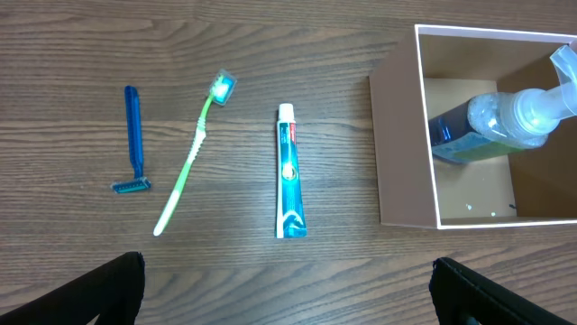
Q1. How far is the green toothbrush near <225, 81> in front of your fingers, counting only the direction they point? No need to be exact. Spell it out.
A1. Twenty-six centimetres

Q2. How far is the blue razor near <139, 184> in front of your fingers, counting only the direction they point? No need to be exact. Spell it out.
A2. Eighteen centimetres

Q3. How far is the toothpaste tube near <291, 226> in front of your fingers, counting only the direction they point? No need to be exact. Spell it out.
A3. Eighteen centimetres

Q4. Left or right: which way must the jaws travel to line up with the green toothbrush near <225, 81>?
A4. Left

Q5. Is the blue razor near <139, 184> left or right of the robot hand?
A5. Left

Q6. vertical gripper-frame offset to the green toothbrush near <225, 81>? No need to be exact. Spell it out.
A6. Up one centimetre

